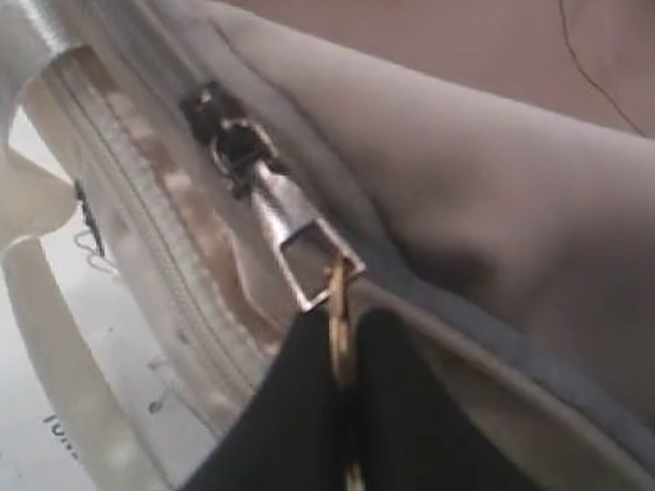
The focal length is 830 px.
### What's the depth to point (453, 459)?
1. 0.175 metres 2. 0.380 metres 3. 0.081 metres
3

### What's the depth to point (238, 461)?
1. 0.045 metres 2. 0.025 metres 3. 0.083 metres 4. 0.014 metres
3

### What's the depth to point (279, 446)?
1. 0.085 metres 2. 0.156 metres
1

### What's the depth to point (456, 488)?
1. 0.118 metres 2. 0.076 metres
2

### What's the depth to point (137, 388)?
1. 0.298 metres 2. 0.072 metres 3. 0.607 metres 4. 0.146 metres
1

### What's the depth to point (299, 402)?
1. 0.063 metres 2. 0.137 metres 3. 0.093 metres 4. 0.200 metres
3

